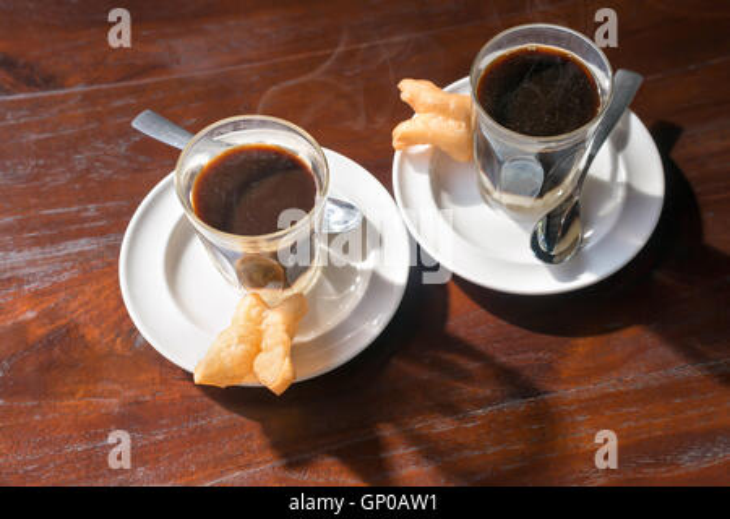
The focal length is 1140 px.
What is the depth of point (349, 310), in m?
0.547
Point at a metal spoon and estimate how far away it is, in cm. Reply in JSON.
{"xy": [182, 137], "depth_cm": 58.7}
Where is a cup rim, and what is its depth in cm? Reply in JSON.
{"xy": [257, 235], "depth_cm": 51.9}
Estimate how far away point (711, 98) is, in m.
0.611
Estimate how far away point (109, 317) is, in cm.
56.9
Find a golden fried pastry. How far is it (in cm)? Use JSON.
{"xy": [255, 346], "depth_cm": 52.1}
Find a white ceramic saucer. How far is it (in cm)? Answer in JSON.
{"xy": [210, 302], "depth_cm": 55.4}
